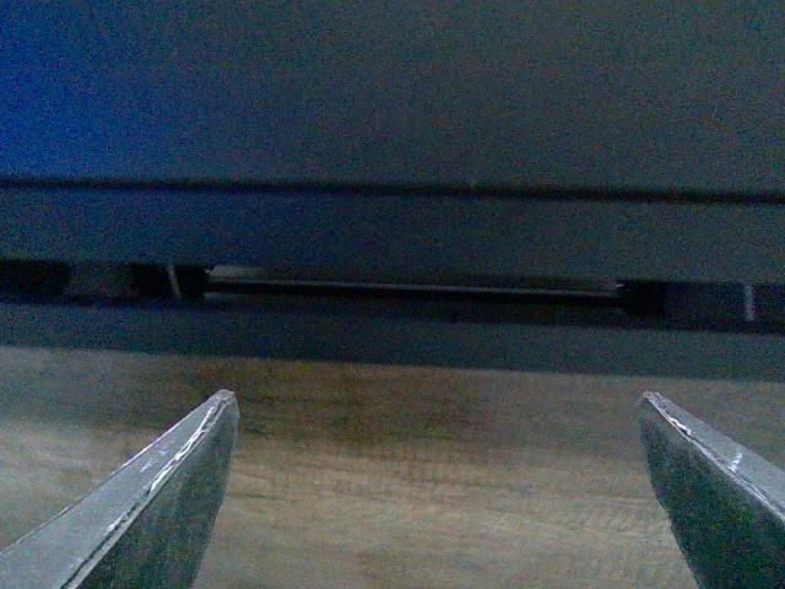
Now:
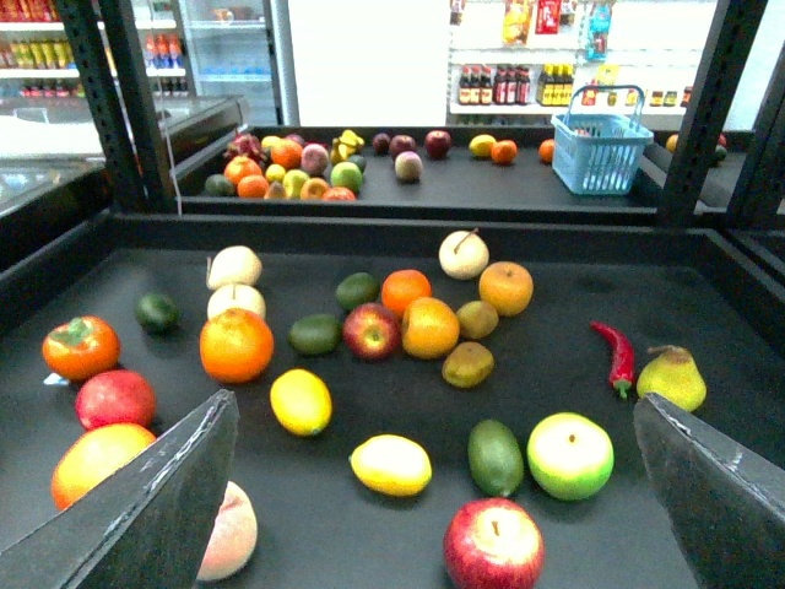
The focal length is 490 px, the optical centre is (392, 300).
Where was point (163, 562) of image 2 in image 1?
on the gripper
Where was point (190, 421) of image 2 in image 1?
on the gripper
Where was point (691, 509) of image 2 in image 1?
on the gripper
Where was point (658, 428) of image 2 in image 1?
on the gripper
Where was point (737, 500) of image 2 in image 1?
on the gripper
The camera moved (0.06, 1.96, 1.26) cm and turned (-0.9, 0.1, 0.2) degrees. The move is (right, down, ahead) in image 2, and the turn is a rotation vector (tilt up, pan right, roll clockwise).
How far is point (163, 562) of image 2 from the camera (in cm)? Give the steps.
Same point in image 1: it moves with the camera, so can't triangulate
Depth by eye ≈ 7.6 cm
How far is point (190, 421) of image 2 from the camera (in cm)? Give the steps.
Same point in image 1: it moves with the camera, so can't triangulate
Depth by eye ≈ 8.4 cm
